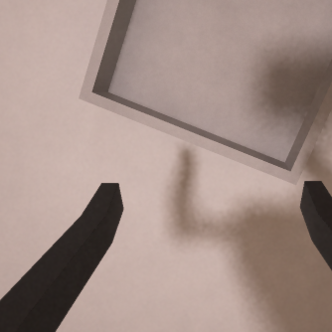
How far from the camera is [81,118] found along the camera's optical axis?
28.0cm

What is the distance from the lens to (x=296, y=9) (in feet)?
0.728

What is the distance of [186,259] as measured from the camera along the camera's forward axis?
0.950 ft

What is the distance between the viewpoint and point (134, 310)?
31.2 centimetres

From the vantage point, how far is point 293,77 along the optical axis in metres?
0.233

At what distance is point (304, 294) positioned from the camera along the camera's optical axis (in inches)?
10.77

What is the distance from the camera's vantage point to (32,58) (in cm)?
27.7

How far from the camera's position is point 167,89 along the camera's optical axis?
0.256 metres

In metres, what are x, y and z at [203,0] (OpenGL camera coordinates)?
(0.028, 0.122, -0.235)

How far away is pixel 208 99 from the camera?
0.251m
